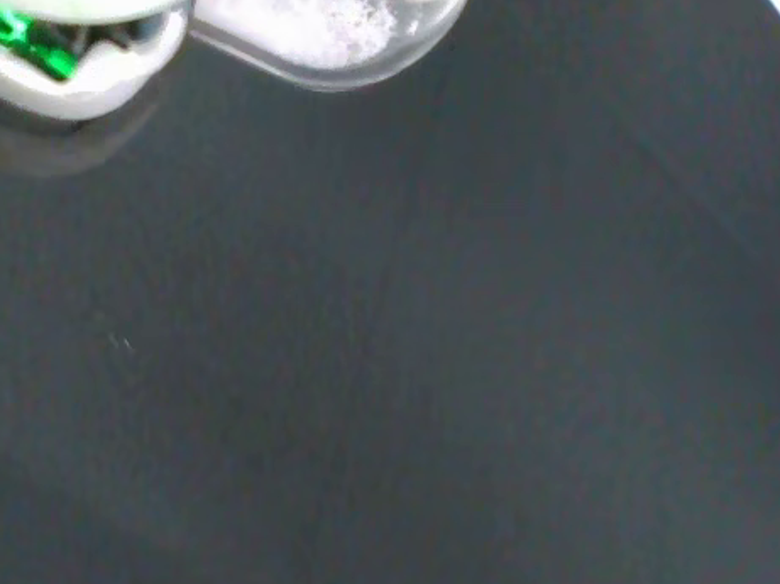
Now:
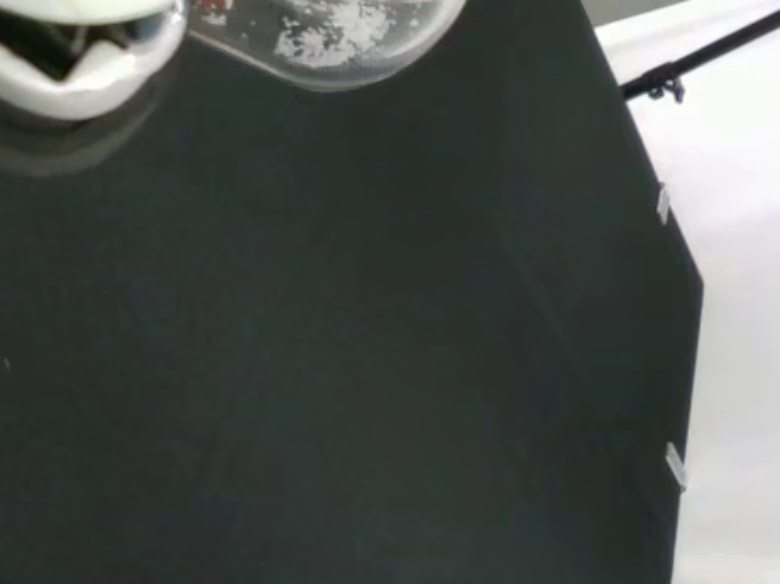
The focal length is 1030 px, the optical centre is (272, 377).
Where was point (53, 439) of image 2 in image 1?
[188, 410]
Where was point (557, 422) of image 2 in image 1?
[728, 299]
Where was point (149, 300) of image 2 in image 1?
[256, 257]
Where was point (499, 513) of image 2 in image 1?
[682, 406]
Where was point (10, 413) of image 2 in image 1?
[141, 393]
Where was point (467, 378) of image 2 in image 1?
[615, 272]
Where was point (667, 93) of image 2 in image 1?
out of view
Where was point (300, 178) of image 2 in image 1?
[387, 104]
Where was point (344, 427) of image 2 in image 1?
[488, 346]
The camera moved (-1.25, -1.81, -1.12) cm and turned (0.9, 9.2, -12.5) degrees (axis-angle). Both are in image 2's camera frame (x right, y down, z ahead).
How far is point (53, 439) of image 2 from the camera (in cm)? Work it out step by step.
In image 1: (188, 410)
Lens distortion: small
Without the rotation = (188, 410) rotated by (-0.9, -9.2, 12.5) degrees = (12, 389)
Shift in y = 389 - 439 = -50 px
Pixels from centre = 389 - 377 = 12 px
Depth = (focal length * move down - pixels from centre * move ahead) / shift = (1030 * (-1.81) - 12 * (-1.12)) / (-50) = (-1864.3 - (-13.44)) / (-50) = -1850.86 / (-50) = 37.0 cm
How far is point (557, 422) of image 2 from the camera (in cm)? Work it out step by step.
In image 1: (728, 299)
Lens distortion: small
Without the rotation = (728, 299) rotated by (-0.9, -9.2, 12.5) degrees = (547, 397)
Shift in y = 397 - 422 = -25 px
Pixels from centre = 397 - 377 = 20 px
Depth = (focal length * move down - pixels from centre * move ahead) / shift = (1030 * (-1.81) - 20 * (-1.12)) / (-25) = (-1864.3 - (-22.4)) / (-25) = -1841.9 / (-25) = 73.7 cm
